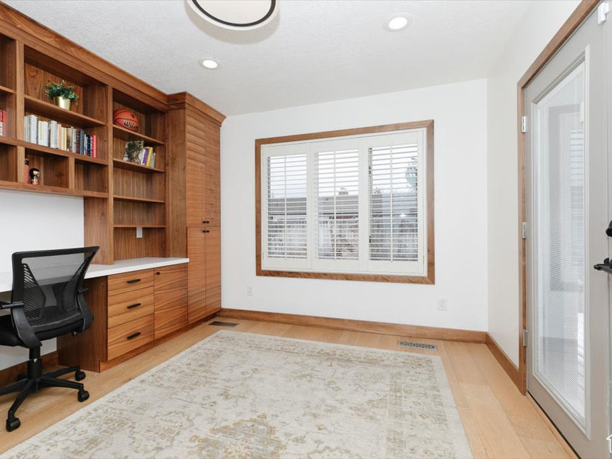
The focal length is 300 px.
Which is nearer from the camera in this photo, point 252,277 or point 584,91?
point 584,91

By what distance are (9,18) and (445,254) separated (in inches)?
160

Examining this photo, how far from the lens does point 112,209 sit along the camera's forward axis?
8.96 feet

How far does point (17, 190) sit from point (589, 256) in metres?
3.60

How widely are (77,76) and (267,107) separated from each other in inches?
76.8

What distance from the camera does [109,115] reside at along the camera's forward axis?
2710 millimetres

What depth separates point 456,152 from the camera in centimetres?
321

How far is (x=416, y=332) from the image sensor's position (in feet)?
10.8

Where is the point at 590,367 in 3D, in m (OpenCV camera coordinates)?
(1.27, 0.62, 1.42)

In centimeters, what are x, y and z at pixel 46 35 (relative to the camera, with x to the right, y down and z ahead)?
(-194, -145, 216)

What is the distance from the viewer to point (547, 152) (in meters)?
1.90

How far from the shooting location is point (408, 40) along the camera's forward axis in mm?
2444

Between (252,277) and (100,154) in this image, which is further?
(252,277)

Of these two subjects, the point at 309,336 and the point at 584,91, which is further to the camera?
the point at 309,336

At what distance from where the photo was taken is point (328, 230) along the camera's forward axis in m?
3.61

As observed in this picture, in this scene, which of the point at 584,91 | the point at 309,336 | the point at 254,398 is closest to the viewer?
the point at 584,91

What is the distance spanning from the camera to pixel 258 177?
3.86 meters

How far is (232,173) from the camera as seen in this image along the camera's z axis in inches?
158

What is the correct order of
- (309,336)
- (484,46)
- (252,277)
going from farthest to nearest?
(252,277) → (309,336) → (484,46)

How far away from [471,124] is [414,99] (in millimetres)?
639

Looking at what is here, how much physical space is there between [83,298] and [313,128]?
2.91 meters

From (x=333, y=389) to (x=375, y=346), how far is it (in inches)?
38.1

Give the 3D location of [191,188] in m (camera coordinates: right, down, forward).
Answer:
(-1.33, -0.47, 3.43)
